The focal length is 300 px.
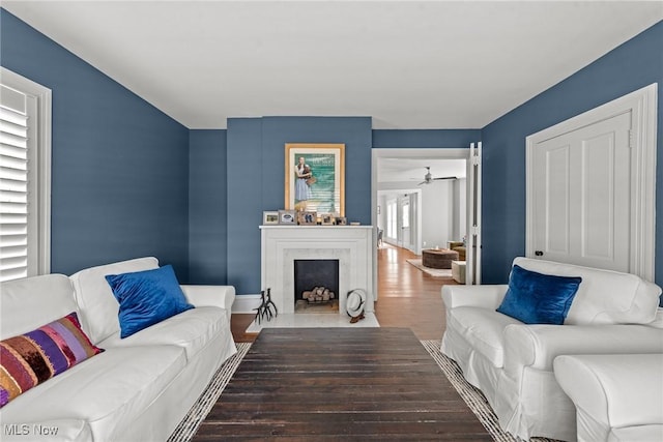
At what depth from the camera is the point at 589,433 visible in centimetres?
132

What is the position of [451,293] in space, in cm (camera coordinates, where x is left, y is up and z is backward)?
(-107, -65, -268)

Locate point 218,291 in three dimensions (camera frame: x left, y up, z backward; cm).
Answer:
(100, -62, -265)

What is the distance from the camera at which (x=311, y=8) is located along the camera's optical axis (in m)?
1.88

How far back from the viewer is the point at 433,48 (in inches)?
91.4

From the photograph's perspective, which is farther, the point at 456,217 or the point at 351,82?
the point at 456,217

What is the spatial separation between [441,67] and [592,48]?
1.10 meters

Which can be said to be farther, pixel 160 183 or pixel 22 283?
pixel 160 183

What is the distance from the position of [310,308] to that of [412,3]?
333 cm

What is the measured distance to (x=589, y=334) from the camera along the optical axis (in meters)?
1.67

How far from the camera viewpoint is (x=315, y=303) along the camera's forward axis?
4.03 metres

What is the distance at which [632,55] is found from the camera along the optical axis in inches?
86.6

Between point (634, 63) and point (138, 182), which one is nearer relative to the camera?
point (634, 63)

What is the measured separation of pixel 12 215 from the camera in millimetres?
1941

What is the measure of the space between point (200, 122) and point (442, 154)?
11.7 feet

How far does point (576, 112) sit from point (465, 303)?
6.54 ft

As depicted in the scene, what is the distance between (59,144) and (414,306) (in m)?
4.18

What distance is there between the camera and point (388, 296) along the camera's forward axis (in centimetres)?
475

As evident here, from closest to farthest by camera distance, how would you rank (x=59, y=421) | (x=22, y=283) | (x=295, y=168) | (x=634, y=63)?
(x=59, y=421) → (x=22, y=283) → (x=634, y=63) → (x=295, y=168)

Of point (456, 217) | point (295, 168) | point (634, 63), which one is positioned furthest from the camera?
point (456, 217)

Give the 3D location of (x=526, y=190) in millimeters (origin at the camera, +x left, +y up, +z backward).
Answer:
(-2209, 340, -3393)

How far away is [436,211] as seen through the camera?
10.2m

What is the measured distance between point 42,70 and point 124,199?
1220mm
